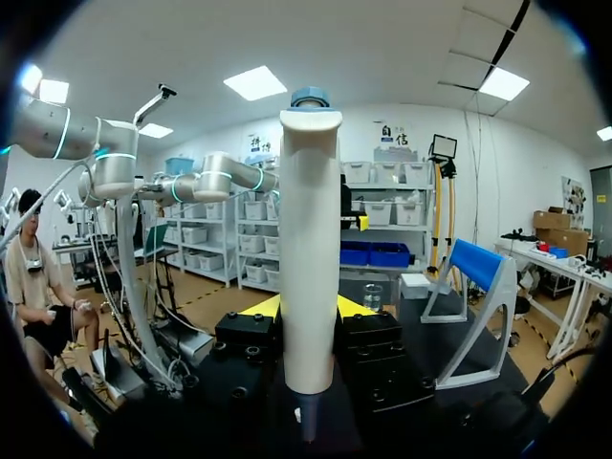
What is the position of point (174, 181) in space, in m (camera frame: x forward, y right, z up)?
(0.710, -0.580, 0.180)

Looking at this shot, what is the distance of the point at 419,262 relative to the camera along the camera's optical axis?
1908 millimetres

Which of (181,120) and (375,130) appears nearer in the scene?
(375,130)

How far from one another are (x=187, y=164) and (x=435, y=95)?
13.473ft

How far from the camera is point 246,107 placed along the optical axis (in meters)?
2.582

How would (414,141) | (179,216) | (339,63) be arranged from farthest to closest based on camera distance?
(179,216), (414,141), (339,63)

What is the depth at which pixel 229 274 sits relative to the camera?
107.86 inches

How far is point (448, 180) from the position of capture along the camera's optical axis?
2.108 metres

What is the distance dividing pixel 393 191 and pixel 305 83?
170.4 cm

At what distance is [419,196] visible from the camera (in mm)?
1677

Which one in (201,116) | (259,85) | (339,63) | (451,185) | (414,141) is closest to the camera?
(339,63)

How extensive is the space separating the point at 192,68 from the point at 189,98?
2.461 feet

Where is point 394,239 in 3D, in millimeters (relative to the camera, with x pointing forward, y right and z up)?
(2447, 1090, -210)

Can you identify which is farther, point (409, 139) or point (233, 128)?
point (233, 128)

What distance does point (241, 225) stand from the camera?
10.067 feet

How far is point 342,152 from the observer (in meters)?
2.572

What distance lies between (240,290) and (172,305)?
4.012 ft

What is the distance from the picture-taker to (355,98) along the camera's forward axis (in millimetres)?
2340

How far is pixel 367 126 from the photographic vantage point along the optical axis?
8.020 feet

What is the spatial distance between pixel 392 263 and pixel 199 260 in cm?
286.4

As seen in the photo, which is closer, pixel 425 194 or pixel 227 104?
pixel 425 194

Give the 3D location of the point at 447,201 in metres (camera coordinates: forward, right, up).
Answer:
(2.124, 1.735, 0.278)

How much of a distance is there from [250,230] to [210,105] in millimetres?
2057
